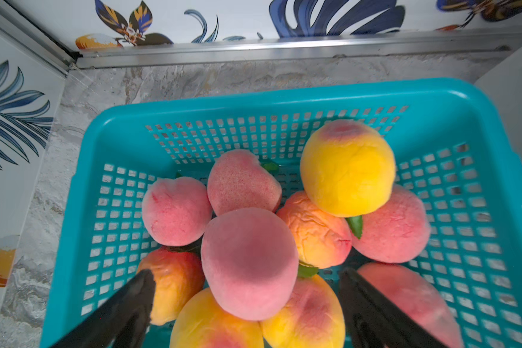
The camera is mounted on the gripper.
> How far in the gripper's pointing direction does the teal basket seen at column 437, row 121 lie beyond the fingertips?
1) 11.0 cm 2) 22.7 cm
1
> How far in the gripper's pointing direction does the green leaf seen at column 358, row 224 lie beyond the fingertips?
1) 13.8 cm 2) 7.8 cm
2
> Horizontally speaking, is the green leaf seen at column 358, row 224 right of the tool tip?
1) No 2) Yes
2
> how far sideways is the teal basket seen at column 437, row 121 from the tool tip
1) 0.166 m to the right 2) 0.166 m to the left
1
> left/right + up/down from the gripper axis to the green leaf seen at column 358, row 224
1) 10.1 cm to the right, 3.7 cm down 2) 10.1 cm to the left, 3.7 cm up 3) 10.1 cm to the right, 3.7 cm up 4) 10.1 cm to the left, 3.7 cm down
1
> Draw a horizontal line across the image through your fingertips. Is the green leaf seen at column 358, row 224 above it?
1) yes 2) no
1
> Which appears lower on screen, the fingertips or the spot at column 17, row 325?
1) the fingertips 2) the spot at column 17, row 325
2
